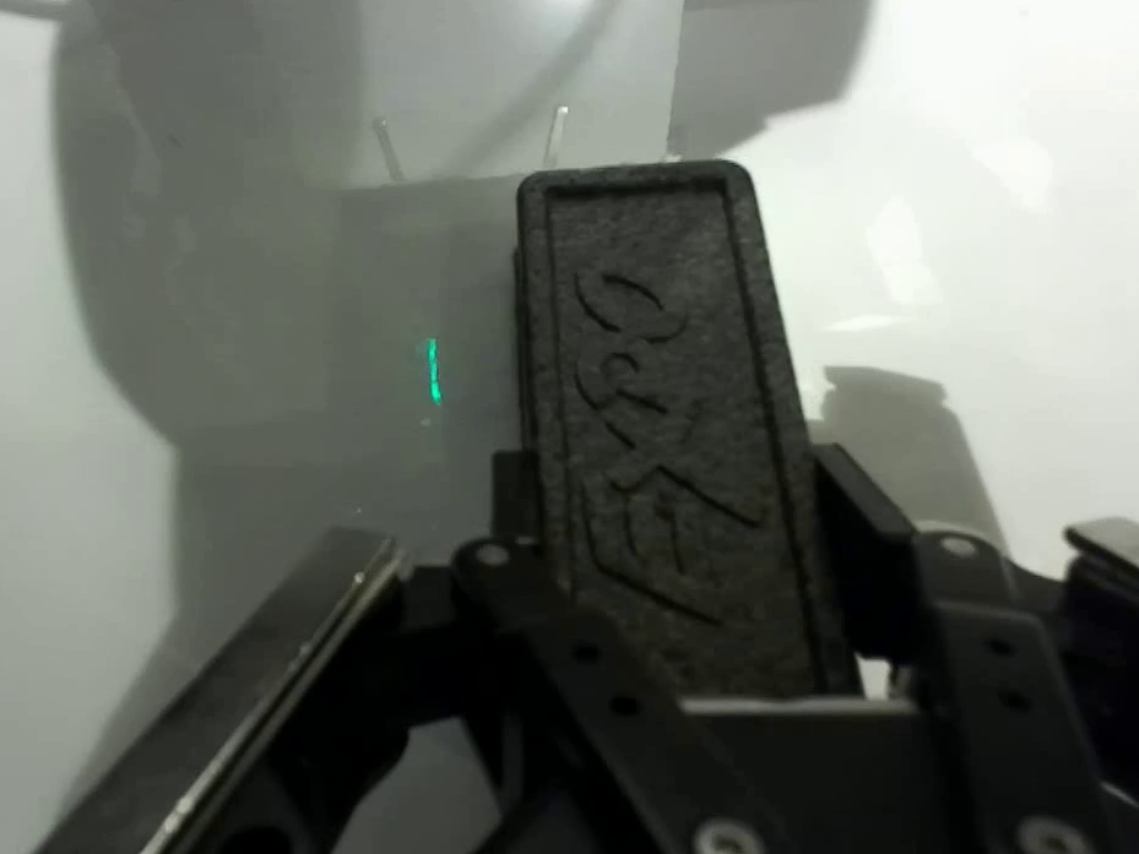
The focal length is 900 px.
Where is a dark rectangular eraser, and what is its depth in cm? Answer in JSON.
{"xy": [654, 341], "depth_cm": 17.2}
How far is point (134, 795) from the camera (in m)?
0.080
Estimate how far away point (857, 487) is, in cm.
14.9
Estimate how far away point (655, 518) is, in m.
0.152
